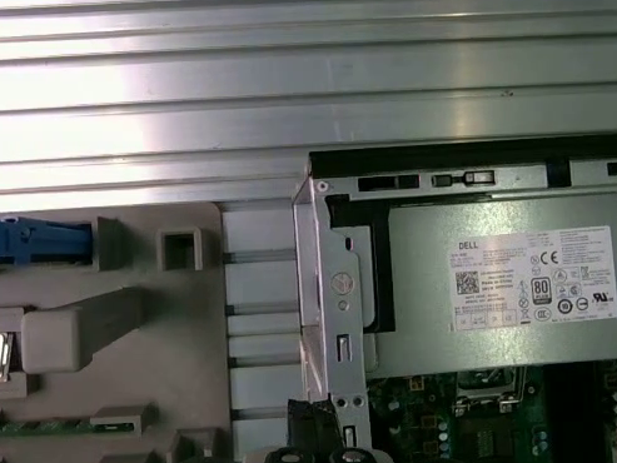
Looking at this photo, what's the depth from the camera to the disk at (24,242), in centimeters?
24.1cm
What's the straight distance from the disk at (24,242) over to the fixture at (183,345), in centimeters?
15.6cm
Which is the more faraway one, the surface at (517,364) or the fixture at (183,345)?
the fixture at (183,345)
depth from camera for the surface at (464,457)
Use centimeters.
36.6cm
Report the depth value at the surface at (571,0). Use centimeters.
40.3cm
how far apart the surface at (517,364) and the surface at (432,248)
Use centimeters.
6.6cm
